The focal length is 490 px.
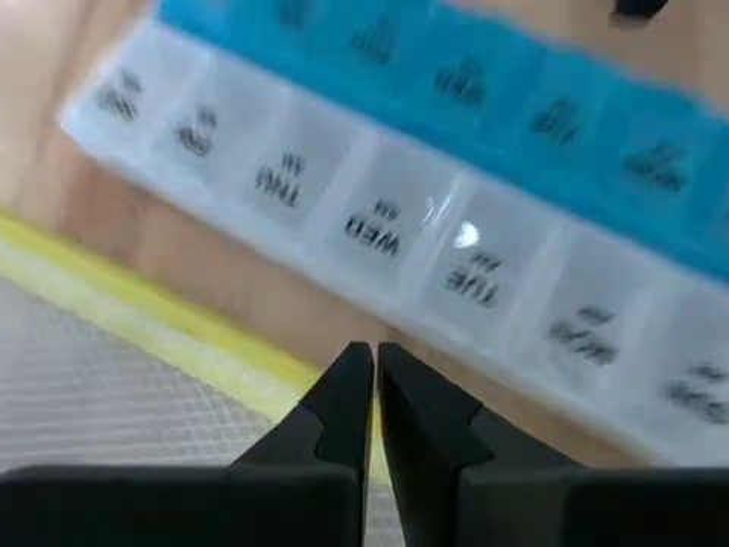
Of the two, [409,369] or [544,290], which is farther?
[544,290]

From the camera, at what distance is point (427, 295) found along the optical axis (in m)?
0.119

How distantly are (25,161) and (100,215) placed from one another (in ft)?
0.113

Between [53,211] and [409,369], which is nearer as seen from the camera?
[409,369]

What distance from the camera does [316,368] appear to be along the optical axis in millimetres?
136

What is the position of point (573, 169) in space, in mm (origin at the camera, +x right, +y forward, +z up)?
(52, 127, 26)

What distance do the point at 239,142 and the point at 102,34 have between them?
0.293 ft

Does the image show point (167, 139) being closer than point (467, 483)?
No

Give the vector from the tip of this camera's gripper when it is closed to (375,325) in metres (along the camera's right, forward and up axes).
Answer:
(0.000, 0.031, 0.005)

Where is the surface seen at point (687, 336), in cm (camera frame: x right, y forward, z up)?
(7.5, 11.8, -1.5)

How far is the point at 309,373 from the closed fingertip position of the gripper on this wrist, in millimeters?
31

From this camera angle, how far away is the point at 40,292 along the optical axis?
0.139 meters

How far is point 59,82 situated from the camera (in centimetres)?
16.3

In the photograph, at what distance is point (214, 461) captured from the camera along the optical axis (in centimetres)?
12.7

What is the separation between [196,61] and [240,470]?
0.134m

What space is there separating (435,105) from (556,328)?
0.064m

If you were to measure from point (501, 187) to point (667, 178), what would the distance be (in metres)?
0.040

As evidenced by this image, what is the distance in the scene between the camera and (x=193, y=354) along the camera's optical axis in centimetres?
13.5

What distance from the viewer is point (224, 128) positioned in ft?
0.430

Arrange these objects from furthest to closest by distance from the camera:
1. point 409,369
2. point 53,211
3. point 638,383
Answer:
point 53,211, point 638,383, point 409,369

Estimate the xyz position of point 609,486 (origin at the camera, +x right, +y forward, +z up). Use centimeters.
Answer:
(1.8, 3.6, -1.5)

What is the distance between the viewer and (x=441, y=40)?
13.7 cm

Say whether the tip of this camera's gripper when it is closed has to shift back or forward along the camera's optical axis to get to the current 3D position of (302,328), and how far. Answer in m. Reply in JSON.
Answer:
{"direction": "forward", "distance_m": 0.030}

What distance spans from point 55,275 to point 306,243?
8.0 centimetres

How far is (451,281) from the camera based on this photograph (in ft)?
0.394

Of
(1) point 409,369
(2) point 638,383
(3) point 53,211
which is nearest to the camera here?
(1) point 409,369

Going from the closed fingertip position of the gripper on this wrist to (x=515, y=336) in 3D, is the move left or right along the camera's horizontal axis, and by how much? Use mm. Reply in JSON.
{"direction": "right", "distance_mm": 33}
